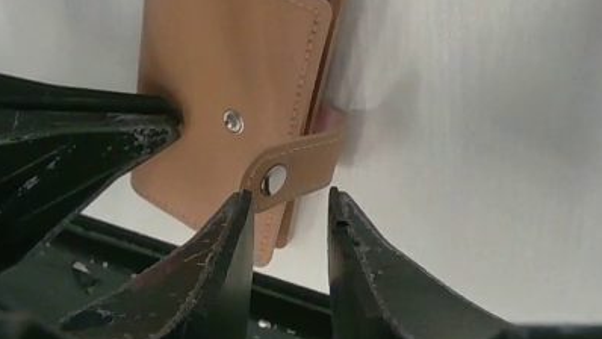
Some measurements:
How far would my fingertips travel in a straight line to get to the card holder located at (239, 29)?
6.4 centimeters.
